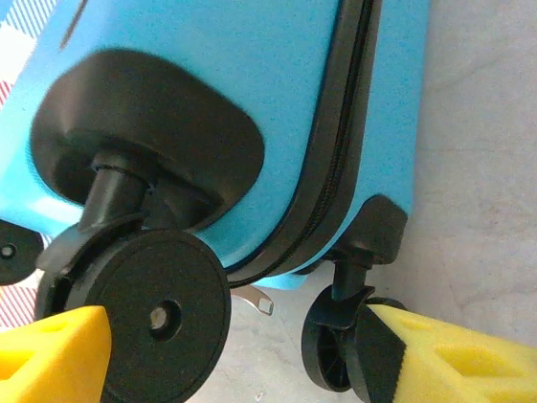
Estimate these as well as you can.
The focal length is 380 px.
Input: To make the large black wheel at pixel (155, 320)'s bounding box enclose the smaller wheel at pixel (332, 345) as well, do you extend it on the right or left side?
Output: Right
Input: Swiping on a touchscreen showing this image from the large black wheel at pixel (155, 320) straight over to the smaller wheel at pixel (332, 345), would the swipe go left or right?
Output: Right
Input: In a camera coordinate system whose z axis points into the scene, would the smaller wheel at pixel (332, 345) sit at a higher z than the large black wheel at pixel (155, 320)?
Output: Yes
